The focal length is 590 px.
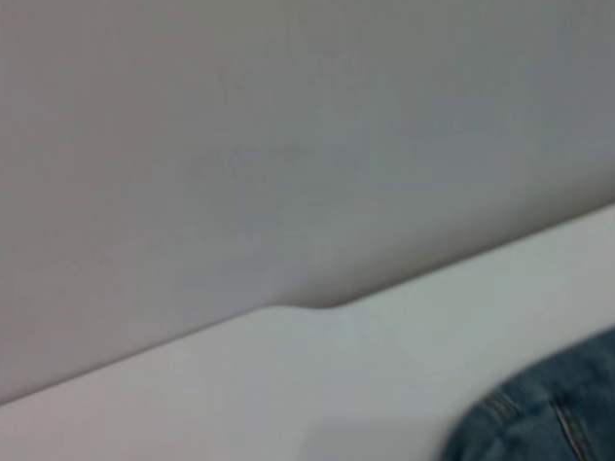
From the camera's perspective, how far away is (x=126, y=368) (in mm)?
420

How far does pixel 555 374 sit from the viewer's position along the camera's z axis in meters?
0.35

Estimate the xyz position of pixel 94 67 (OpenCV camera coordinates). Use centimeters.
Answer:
(-9.8, -7.5, 27.5)

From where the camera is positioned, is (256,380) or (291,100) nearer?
(291,100)

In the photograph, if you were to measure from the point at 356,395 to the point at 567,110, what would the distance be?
232mm

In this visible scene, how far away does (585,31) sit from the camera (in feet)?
1.16

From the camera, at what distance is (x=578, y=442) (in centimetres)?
32.9

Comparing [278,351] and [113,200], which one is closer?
[113,200]

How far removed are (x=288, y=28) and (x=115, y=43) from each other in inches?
3.22

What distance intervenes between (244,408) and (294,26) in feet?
0.78

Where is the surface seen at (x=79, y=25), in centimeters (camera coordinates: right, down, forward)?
(-9.9, -8.9, 26.0)

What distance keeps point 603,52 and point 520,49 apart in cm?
6.4

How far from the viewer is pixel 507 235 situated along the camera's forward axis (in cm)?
47.6

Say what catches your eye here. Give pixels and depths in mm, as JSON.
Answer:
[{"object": "shorts", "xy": [551, 415], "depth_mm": 339}]

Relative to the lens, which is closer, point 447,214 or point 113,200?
point 113,200

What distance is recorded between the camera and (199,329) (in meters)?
0.43

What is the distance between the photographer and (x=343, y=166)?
14.42 inches

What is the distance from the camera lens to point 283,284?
427mm
